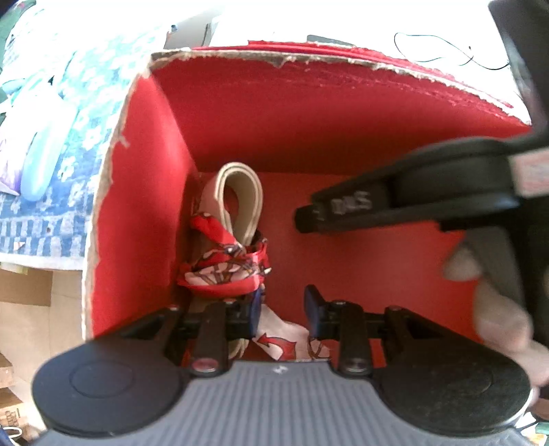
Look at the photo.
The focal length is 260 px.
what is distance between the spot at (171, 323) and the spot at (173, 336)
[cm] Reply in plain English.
The distance from the spot at (171, 323) to the spot at (173, 336) is 0.6 centimetres.
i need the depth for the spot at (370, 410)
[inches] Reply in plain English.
The camera sees the spot at (370, 410) at a depth of 1.7 inches.
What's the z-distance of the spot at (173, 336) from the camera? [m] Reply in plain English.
The spot at (173, 336) appears at a camera distance of 0.075 metres.
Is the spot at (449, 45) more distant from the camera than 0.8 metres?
No.
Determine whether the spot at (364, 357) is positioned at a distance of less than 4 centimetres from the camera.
No.
